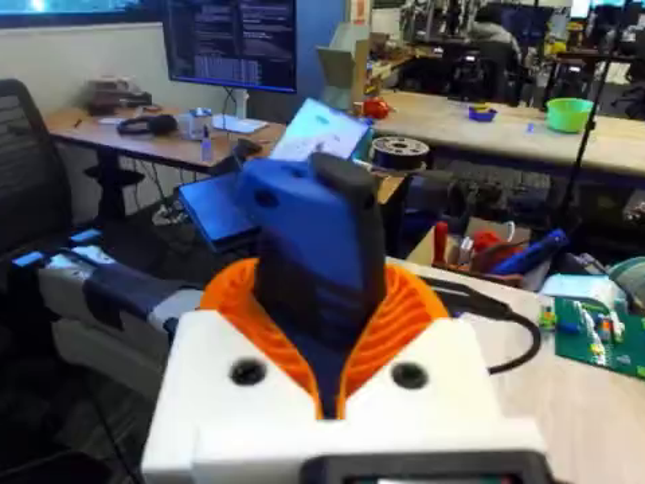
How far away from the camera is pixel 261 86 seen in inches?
77.71

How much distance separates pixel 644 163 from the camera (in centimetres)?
201.4

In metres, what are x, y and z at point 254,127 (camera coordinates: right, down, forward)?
(-0.290, -0.491, 2.081)

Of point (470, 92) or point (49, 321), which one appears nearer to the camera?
point (49, 321)

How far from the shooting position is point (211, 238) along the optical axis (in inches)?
40.12

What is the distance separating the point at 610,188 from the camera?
2.372 metres

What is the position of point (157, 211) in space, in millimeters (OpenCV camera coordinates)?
(-1039, -191, 3076)

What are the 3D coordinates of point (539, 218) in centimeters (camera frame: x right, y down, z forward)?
(120.3, -13.1, 274.7)

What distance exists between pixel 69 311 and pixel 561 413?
593 mm

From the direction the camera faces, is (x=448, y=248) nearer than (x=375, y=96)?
Yes

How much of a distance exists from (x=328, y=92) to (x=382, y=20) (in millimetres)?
3480

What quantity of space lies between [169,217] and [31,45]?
121.2cm

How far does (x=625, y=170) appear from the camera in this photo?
196.7 cm

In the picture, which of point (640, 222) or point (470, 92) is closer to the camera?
point (640, 222)

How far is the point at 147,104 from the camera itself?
2366mm

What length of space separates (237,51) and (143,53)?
1079 millimetres

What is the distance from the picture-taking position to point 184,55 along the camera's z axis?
2048 mm

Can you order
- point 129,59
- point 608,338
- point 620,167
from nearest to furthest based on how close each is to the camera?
point 608,338 < point 620,167 < point 129,59

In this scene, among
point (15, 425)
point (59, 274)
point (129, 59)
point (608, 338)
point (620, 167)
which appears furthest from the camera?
point (129, 59)

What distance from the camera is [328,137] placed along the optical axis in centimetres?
118.8

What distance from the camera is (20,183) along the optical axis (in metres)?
1.785

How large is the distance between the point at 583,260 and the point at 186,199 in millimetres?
914

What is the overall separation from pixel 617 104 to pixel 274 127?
5.926m
